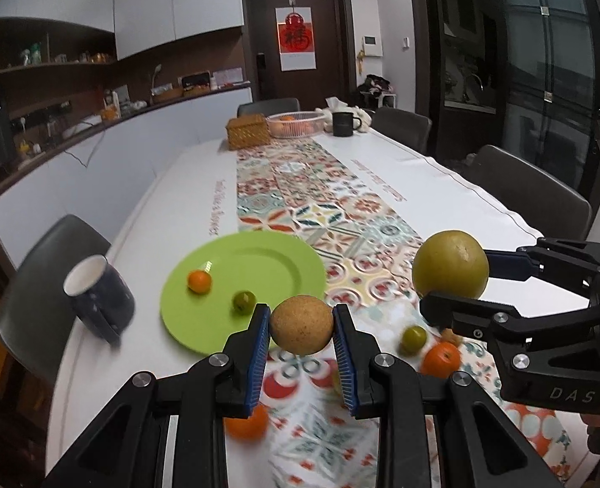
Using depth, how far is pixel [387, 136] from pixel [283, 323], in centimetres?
around 104.0 cm
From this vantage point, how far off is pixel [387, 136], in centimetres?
around 96.0 cm
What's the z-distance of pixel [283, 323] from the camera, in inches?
around 4.3 in
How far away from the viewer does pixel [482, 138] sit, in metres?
around 1.907 m
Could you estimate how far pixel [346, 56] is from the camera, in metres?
around 1.944 m
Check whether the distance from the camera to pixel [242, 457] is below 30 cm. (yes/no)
yes
